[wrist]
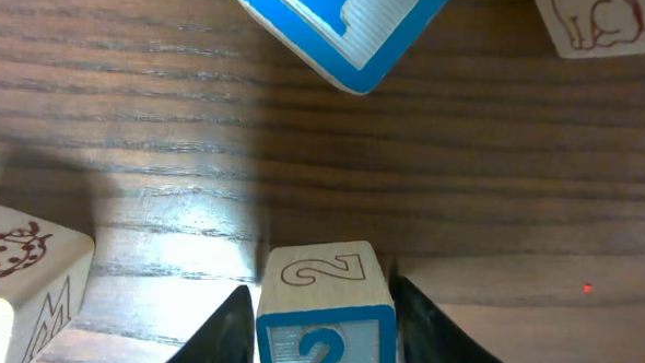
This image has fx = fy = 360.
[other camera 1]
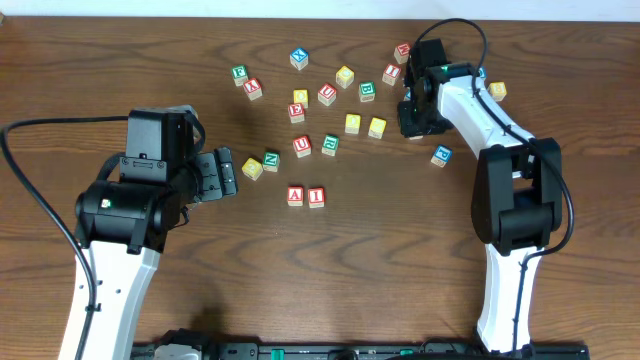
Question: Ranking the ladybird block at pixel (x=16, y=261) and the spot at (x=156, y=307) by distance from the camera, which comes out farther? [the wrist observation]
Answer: The spot at (x=156, y=307)

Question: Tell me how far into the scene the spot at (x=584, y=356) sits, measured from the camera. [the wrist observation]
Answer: 12.0cm

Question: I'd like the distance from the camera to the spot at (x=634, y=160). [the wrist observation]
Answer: 10.1cm

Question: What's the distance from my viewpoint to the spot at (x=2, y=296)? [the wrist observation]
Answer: 7.1cm

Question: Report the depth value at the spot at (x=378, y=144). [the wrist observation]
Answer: 9.6cm

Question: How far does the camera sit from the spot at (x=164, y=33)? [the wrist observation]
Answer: 8.5cm

